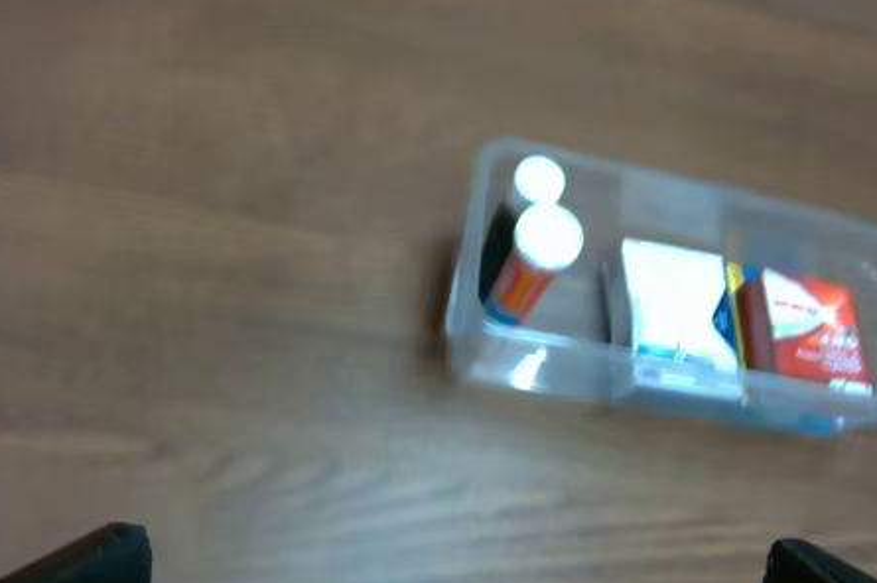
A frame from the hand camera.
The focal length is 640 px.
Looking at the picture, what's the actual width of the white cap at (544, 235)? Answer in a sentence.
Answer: The width across the white cap at (544, 235) works out to 1.3 in.
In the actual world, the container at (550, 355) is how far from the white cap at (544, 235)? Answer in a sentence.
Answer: The estimated distance from the white cap at (544, 235) to the container at (550, 355) is 3.1 in.
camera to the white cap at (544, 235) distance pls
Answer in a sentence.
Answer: The camera depth at the white cap at (544, 235) is 12.5 in.
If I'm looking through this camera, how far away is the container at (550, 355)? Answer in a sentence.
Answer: From the lens, the container at (550, 355) is about 14.3 in away.
